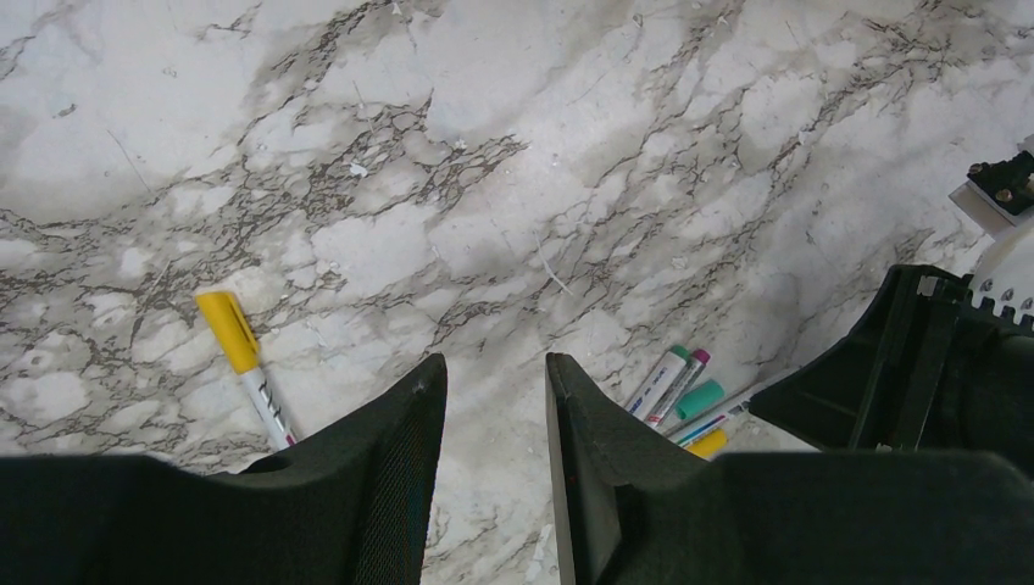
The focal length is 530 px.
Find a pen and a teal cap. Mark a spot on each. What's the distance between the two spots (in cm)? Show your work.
Pen: pixel (217, 304), depth ≈ 24.7 cm
Teal cap: pixel (705, 395), depth ≈ 32.3 cm
Offset in the image plane ≈ 26.1 cm
Depth offset = 32.3 − 24.7 = 7.6 cm
Straight-line distance = √(offset in the image plane² + depth offset²) = √(26.1² + 7.6²) = 27.2 cm
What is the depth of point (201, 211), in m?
0.252
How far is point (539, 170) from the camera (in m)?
0.296
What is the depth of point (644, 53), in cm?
31.0
